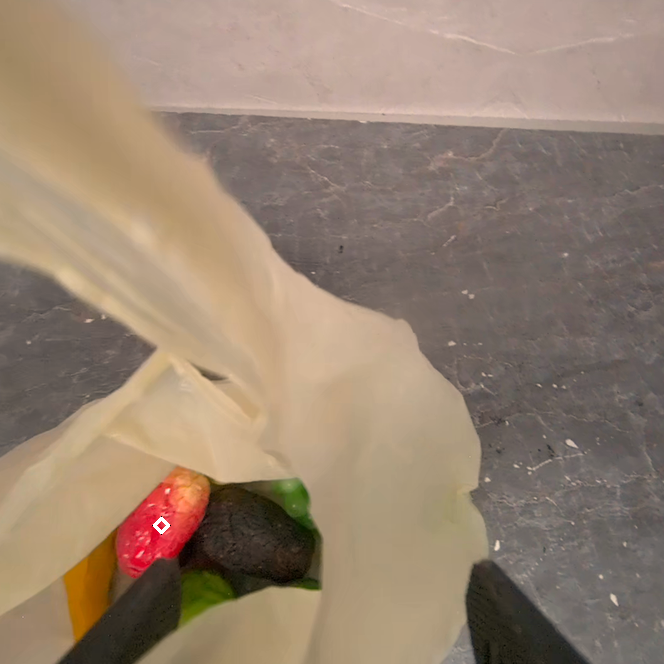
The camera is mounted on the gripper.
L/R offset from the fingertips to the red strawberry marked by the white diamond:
103 mm to the left
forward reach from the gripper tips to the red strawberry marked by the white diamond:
130 mm
